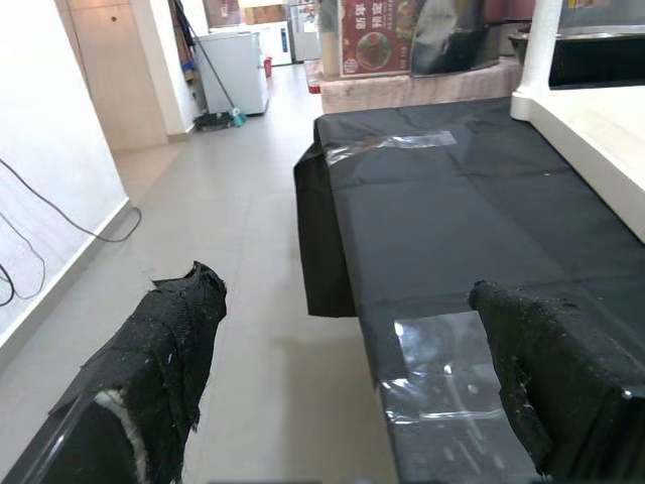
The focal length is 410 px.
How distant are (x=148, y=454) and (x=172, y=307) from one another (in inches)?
0.99

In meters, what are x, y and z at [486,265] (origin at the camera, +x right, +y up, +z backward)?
(0.120, -0.015, -0.304)

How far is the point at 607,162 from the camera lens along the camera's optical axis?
1.243ft

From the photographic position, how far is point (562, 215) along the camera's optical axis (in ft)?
1.18

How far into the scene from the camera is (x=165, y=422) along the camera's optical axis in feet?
0.23

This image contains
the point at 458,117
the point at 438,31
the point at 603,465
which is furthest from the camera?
the point at 438,31

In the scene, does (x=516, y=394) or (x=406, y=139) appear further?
(x=406, y=139)

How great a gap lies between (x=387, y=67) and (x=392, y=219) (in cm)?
81.2

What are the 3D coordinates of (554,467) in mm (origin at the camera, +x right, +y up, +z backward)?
(40, -38, -70)

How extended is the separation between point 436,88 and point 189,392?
1108 millimetres

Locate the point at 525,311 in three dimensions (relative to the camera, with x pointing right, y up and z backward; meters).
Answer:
(0.039, -0.013, -0.080)

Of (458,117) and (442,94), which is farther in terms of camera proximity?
(442,94)

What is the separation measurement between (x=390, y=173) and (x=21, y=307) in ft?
4.43

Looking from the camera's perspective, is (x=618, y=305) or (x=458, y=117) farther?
(x=458, y=117)

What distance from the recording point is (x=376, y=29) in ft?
3.31

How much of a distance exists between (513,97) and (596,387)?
0.65 metres

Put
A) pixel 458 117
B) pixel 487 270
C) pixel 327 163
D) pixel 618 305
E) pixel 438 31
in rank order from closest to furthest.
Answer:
pixel 618 305 < pixel 487 270 < pixel 327 163 < pixel 458 117 < pixel 438 31

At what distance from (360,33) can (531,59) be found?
536 millimetres

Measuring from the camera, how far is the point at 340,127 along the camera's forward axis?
65.7 cm

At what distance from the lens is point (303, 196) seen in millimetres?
850

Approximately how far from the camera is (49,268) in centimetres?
142.7

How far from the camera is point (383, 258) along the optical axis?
32.6 cm

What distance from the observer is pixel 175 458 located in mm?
74
